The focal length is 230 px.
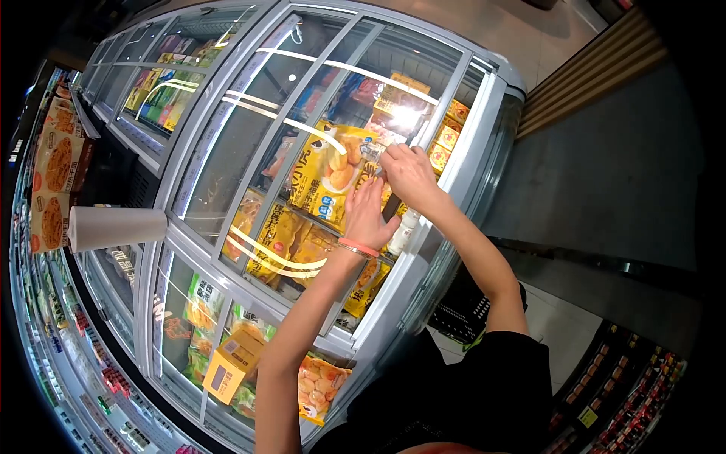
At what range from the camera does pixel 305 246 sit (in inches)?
34.77

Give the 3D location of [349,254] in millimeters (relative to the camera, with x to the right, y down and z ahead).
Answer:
(-14, 42, 348)

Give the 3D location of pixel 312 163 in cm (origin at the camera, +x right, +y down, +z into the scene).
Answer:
(-14.8, -20.3, 71.8)

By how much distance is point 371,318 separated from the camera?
0.471 meters

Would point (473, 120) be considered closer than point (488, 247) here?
No

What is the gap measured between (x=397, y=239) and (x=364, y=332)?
1.174 ft

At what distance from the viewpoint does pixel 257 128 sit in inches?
27.40

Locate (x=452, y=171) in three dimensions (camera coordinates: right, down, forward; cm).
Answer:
(19.0, -11.3, 43.6)

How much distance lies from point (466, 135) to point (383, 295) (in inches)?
15.20

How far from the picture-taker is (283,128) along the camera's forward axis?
2.654 feet

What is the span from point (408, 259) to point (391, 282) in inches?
2.29

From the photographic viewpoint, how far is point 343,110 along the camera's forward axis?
871 millimetres

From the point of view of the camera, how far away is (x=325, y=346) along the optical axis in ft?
1.487

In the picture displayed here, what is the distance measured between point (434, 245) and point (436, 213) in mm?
115

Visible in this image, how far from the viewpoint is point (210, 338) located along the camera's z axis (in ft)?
2.294

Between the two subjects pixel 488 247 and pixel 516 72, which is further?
pixel 516 72

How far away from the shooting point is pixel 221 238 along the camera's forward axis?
18.43 inches

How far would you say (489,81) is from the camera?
42.6 centimetres

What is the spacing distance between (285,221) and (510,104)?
2.844 ft

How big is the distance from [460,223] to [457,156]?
183mm
